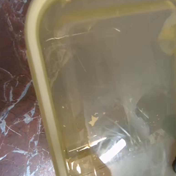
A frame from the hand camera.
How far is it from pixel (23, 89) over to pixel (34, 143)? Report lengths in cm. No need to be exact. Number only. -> 5
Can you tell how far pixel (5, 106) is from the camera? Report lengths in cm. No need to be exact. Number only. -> 13
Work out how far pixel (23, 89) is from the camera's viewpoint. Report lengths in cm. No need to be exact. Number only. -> 14
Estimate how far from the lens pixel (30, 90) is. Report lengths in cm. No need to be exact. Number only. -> 14
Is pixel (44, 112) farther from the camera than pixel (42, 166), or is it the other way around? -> pixel (42, 166)
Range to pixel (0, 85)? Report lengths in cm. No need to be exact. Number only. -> 13
